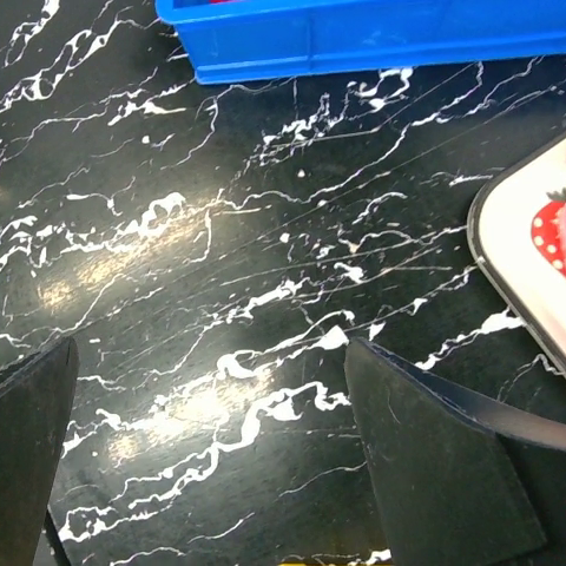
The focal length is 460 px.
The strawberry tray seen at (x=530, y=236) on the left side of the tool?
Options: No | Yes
No

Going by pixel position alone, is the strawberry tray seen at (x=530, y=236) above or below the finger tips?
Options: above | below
above

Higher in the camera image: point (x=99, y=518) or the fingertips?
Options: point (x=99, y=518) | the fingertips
the fingertips

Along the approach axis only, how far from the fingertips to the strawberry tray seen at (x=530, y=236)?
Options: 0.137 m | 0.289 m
0.137 m

